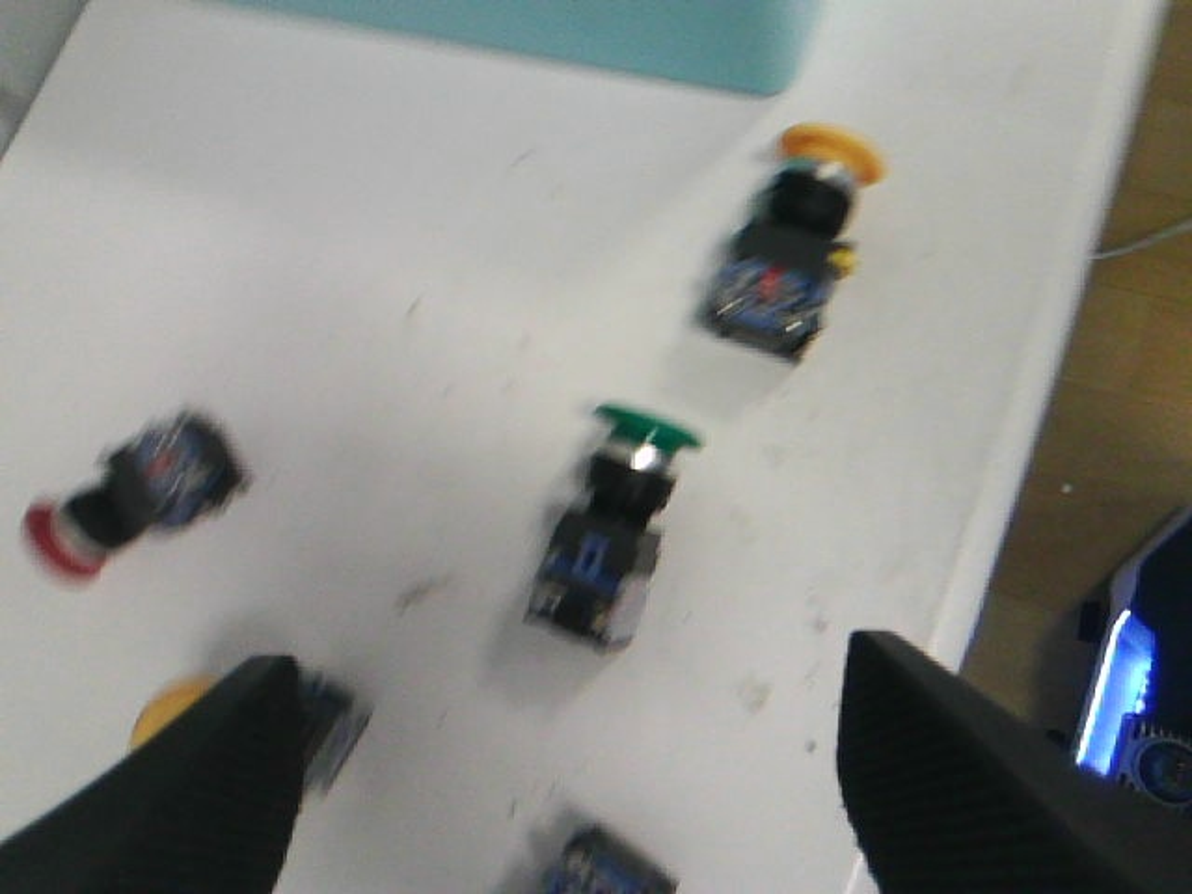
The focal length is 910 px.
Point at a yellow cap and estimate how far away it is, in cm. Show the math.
Location: (805, 140)
Edges: (784, 132), (885, 167)
Span in pixels = √((885 − 784)² + (167 − 132)²) = 107 px
Physical span ≈ 3.6 cm
Distance = focal length × physical span / span in pixels = 910 × 3.6 / 107 = 30.6 cm
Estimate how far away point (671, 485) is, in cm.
29.6
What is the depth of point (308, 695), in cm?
30.7
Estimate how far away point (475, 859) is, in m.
0.305
